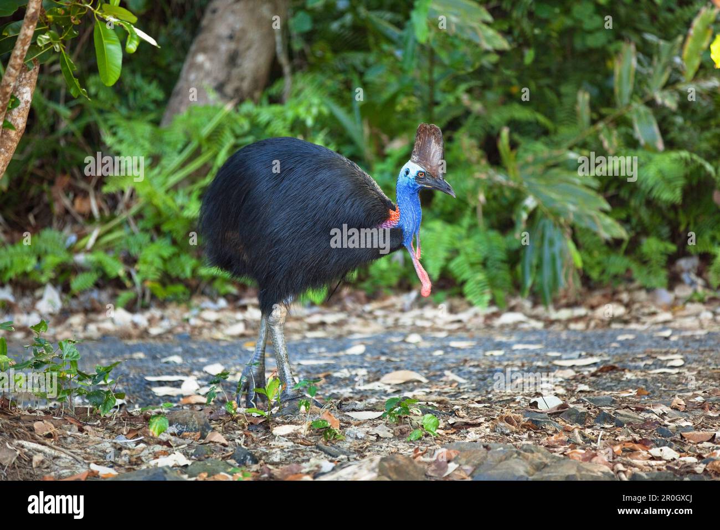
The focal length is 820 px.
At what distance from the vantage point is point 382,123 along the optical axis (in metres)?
7.50

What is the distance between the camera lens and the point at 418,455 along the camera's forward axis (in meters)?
3.20

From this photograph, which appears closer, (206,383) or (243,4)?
(206,383)

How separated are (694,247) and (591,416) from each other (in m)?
3.94

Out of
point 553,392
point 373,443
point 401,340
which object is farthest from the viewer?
point 401,340

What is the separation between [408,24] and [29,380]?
4.31 metres

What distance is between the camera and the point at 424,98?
25.2ft

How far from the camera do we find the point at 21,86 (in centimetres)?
351

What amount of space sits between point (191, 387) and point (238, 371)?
506 mm

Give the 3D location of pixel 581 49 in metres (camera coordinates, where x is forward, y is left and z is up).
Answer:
(7.95, -2.16, 2.10)

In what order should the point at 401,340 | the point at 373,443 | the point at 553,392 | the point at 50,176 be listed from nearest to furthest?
1. the point at 373,443
2. the point at 553,392
3. the point at 401,340
4. the point at 50,176

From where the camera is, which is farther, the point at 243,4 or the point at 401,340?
the point at 243,4

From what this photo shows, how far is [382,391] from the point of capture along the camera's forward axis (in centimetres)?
445

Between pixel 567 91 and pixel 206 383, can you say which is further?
pixel 567 91

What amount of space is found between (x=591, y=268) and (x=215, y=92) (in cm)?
372

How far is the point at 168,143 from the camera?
286 inches

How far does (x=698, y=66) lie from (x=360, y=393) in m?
4.79

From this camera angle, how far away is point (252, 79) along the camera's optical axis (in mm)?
7805

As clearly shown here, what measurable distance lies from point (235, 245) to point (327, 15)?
485 cm

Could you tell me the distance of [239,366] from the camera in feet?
16.8

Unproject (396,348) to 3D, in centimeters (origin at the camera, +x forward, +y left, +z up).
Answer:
(559, -25, -57)

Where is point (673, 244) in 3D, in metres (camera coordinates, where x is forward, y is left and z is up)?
(7.35, -2.82, 0.19)

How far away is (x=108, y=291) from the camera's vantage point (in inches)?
270
